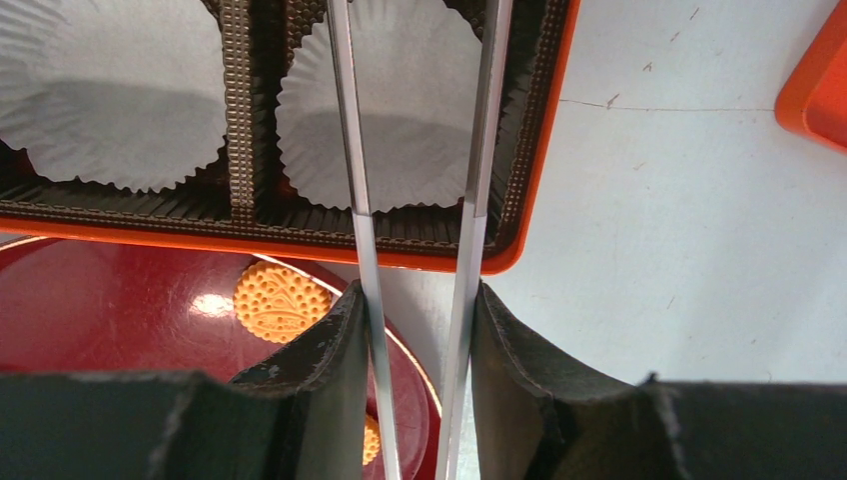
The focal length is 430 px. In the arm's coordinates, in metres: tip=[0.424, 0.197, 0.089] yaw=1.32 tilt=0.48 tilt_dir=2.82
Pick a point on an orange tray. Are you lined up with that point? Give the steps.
Orange tray: at (813, 95)
Going straight down, the gripper lands at: (421, 264)
Error right in the image ≈ 0.178 m
Error up in the image ≈ 0.058 m
Image right, in the arm's axes = (cos(yaw), sin(yaw)) = (cos(1.32), sin(1.32)) = (0.248, 0.969)
Image up, in the arm's axes = (-sin(yaw), cos(yaw)) = (-0.969, 0.248)
Move = error right · image right + error up · image up = 0.178 · (0.248, 0.969) + 0.058 · (-0.969, 0.248) = (-0.012, 0.187) m
New position = tip + move = (0.424, 0.197) + (-0.012, 0.187) = (0.412, 0.384) m
Distance to move = √((-0.012)² + 0.187²) = 0.187 m
Lined up (within 0.02 m)? 0.187 ≥ 0.02, so no
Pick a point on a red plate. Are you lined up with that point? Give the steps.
Red plate: at (113, 307)
Going straight down, the gripper lands at: (421, 264)
Error right in the image ≈ -0.161 m
Error up in the image ≈ -0.048 m
Image right, in the arm's axes = (cos(yaw), sin(yaw)) = (cos(1.32), sin(1.32)) = (0.248, 0.969)
Image up, in the arm's axes = (-sin(yaw), cos(yaw)) = (-0.969, 0.248)
Move = error right · image right + error up · image up = -0.161 · (0.248, 0.969) + (-0.048) · (-0.969, 0.248) = (0.007, -0.168) m
New position = tip + move = (0.424, 0.197) + (0.007, -0.168) = (0.431, 0.029) m
Distance to move = √(0.007² + (-0.168)²) = 0.168 m
Lined up (within 0.02 m)? 0.168 ≥ 0.02, so no
